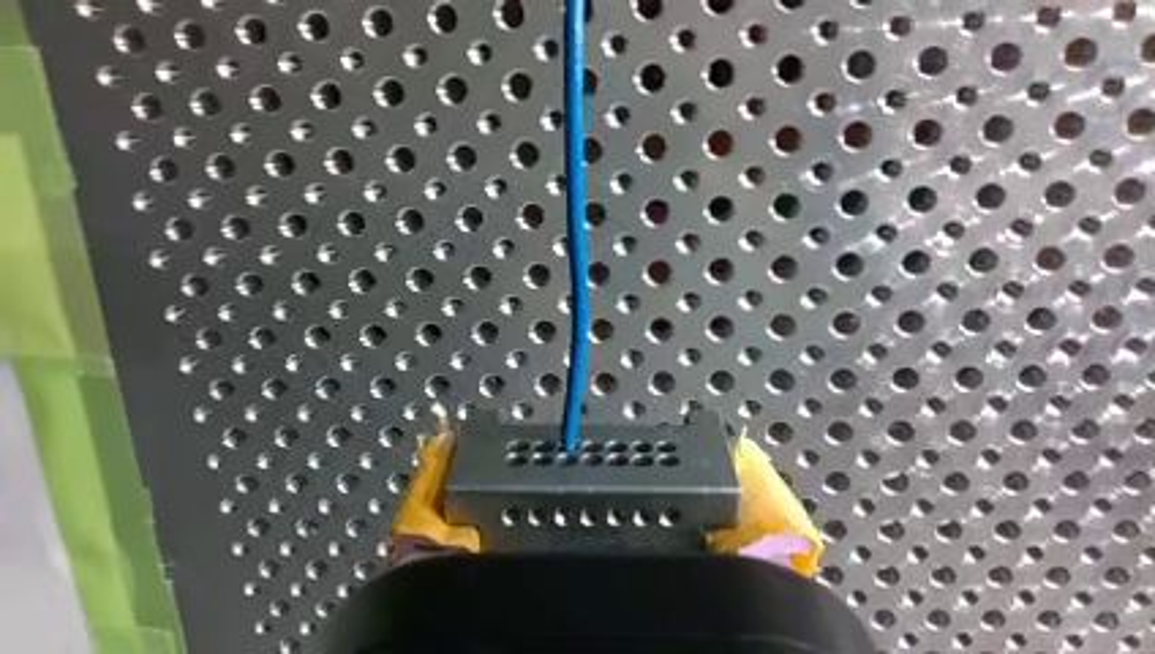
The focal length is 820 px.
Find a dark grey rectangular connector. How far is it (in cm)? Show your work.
Location: (636, 494)
Opposite edges: (450, 482), (736, 482)
Size in the image = 736 - 450 = 286 px
Real size ≈ 4.0 cm
Distance = focal length × real size / size in the image = 820 × 4.0 / 286 = 11.5 cm
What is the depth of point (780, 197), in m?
0.26
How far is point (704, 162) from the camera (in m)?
0.25
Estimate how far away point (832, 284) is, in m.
0.27
